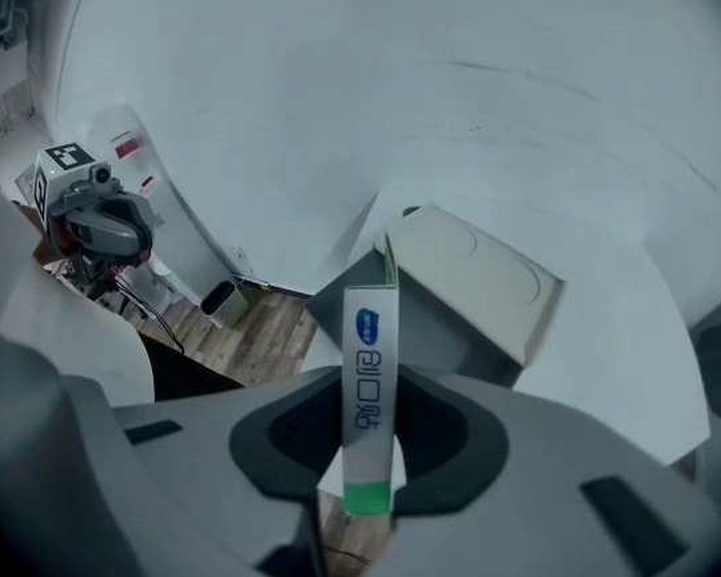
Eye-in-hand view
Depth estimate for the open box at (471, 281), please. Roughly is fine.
The depth is 8 in.

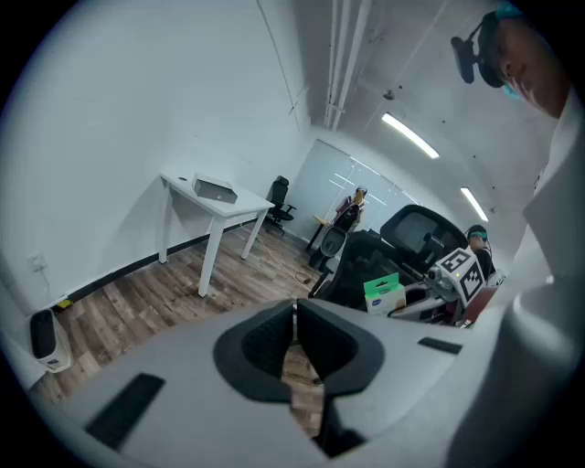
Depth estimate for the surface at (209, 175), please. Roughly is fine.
The depth is 41 in.

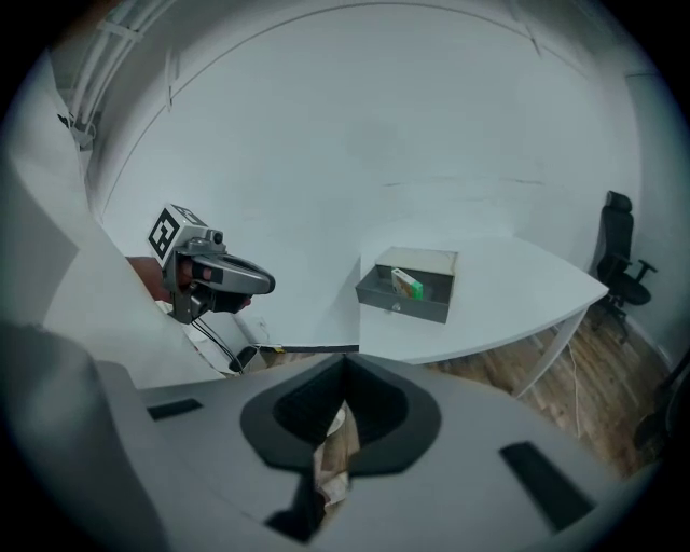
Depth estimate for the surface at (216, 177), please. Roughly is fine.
The depth is 26 in.

